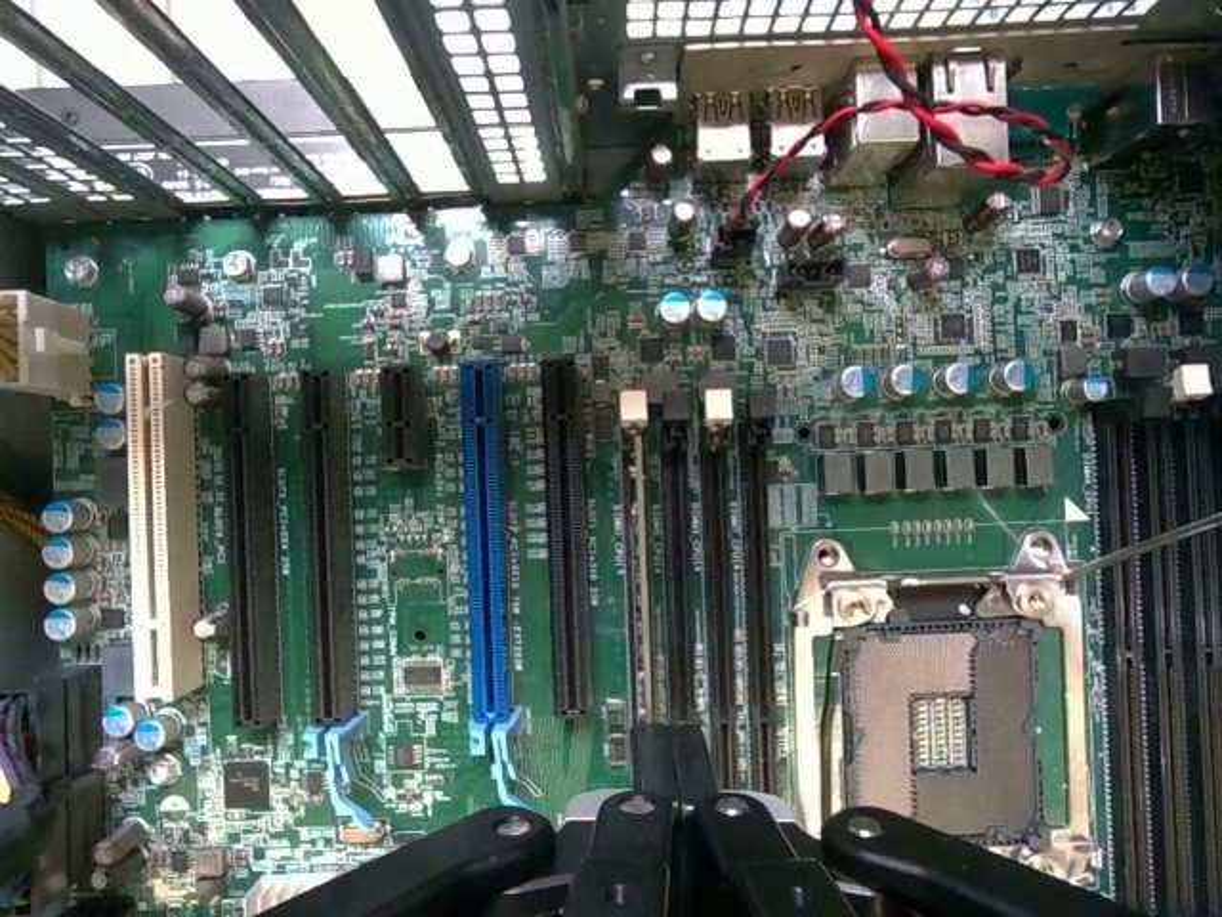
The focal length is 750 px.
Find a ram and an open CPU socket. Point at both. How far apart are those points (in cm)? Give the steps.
Ram: at (636, 575), depth ≈ 19.5 cm
Open CPU socket: at (946, 726), depth ≈ 19.5 cm
Gap across the image ≈ 9.0 cm
Depth gap = 19.5 - 19.5 = 0.0 cm
Distance = √(gap across the image² + depth gap²) = √(9.0² + 0.0²) = 9.0 cm
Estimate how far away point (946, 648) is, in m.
0.195
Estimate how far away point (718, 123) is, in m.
0.182
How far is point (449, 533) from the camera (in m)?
0.198
